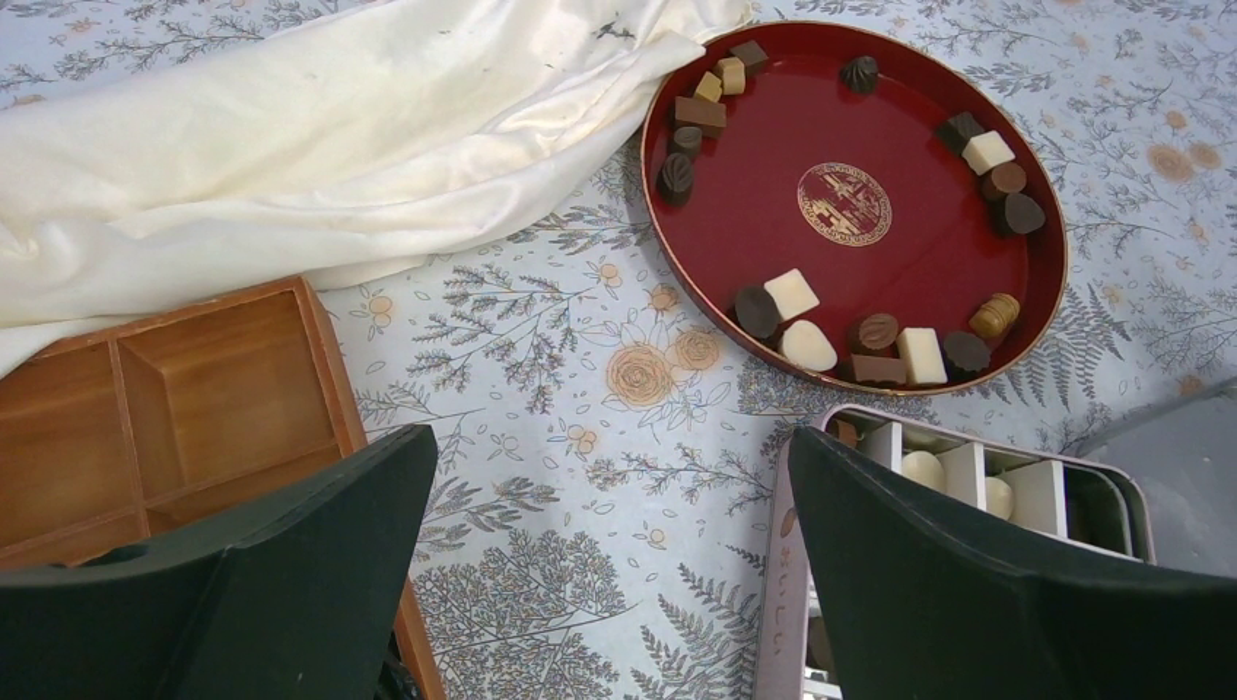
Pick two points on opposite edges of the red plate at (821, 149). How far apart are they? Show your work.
Physical size ~ 29.7 cm
Edge pixels: (649, 110), (1054, 312)
Size in pixels = sqrt((1054 - 649)**2 + (312 - 110)**2) = 453 px
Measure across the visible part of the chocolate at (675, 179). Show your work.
Physical size ~ 3.4 cm
Edge pixels: (668, 202), (684, 155)
Size in pixels = sqrt((684 - 668)**2 + (202 - 155)**2) = 50 px
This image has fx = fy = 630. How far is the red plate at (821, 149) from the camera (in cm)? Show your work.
Depth = focal length * physical size / size in pixels = 630 * 29.7 / 453 = 41.3 cm
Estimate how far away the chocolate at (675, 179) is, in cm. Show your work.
Depth = focal length * physical size / size in pixels = 630 * 3.4 / 50 = 42.8 cm
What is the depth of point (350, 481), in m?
0.103
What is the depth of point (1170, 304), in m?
0.453
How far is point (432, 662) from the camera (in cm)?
28.5
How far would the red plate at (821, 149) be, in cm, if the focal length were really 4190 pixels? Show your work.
Depth = focal length * physical size / size in pixels = 4190 * 29.7 / 453 = 274.7 cm
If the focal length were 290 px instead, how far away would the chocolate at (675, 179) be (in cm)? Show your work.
Depth = focal length * physical size / size in pixels = 290 * 3.4 / 50 = 19.7 cm
